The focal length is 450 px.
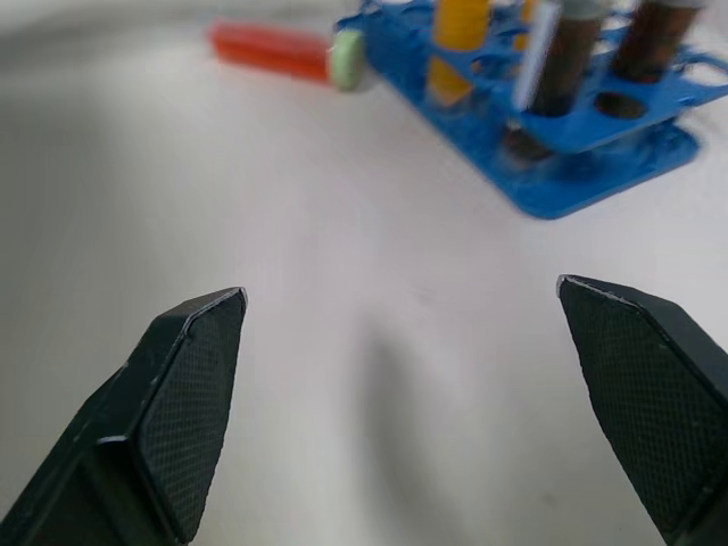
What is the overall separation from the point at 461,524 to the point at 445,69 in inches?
9.00

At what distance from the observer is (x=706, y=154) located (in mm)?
260

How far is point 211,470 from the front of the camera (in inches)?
3.01

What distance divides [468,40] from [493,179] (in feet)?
0.263

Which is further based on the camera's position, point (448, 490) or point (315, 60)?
point (315, 60)

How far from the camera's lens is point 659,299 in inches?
2.95

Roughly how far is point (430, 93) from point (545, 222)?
108mm

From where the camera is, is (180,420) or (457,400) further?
(457,400)

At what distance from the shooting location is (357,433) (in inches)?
5.86

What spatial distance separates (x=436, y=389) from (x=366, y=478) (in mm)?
39

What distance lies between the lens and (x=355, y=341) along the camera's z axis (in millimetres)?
172

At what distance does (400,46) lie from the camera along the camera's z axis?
0.268m

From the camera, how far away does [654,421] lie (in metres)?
0.068

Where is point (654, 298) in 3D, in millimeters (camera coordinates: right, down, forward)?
(50, 4, 76)

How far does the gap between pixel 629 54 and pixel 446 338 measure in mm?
174

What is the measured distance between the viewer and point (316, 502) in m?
0.134

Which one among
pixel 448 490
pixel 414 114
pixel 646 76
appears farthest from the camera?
pixel 414 114

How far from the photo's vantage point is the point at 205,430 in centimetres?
7.4

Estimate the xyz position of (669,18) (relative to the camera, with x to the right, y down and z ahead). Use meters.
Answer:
(0.142, -0.117, 0.205)

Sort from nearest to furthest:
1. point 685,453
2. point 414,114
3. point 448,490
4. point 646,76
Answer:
point 685,453
point 448,490
point 646,76
point 414,114

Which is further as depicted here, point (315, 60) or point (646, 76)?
point (315, 60)

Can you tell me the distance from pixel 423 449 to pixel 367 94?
23.2cm

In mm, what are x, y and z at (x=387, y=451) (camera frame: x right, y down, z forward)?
(9, 57, 145)
